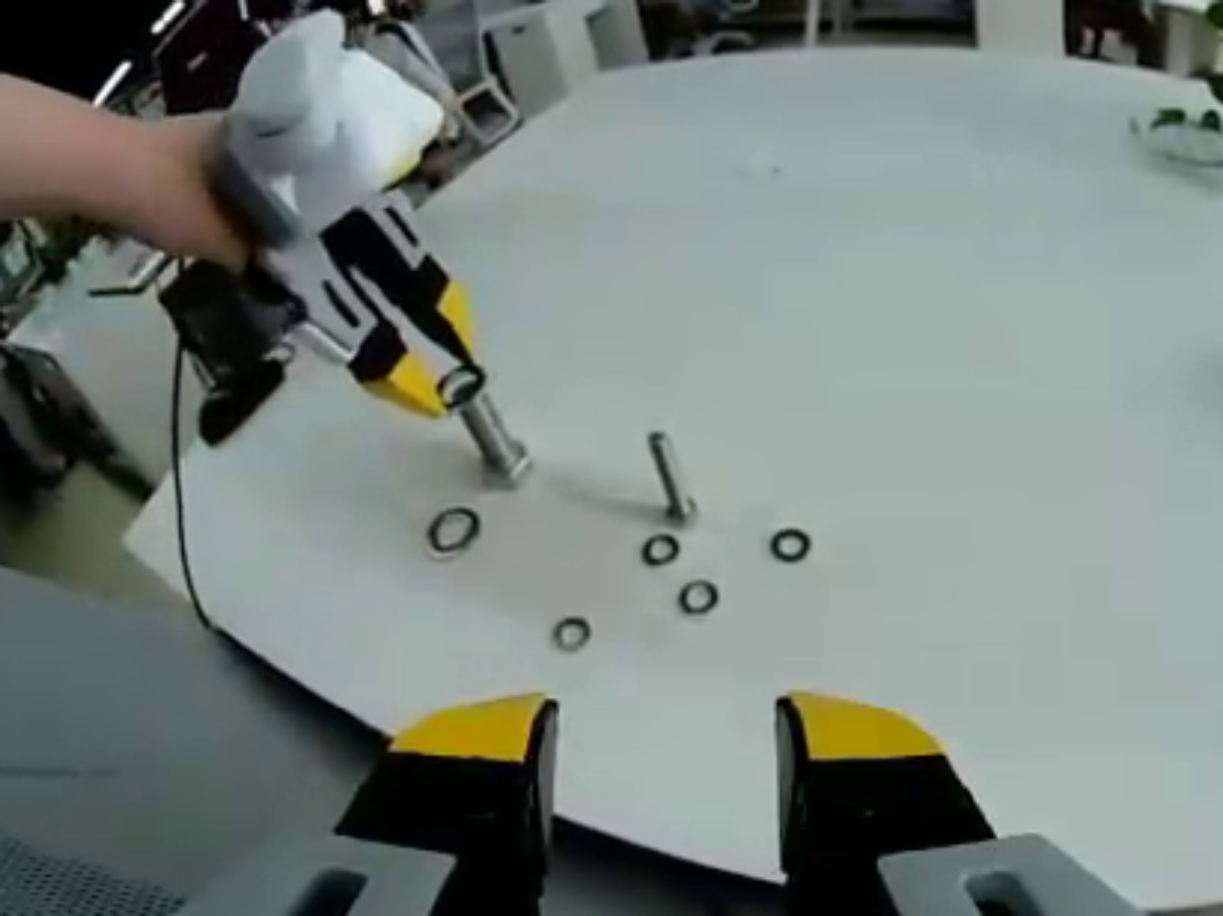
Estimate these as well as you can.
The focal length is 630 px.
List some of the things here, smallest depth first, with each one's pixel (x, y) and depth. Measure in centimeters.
- metal washer: [790, 545]; 29.3 cm
- metal bolt: [679, 501]; 30.8 cm
- metal bolt: [507, 459]; 35.7 cm
- gray mesh chair: [453, 37]; 201.0 cm

